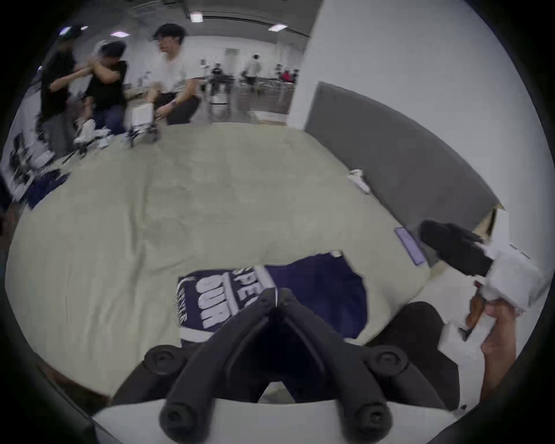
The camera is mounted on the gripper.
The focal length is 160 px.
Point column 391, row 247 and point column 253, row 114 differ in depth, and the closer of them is point column 391, row 247.
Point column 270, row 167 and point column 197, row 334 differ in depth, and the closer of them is point column 197, row 334.
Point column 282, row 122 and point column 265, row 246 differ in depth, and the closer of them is point column 265, row 246.
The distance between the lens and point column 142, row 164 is 440 millimetres.
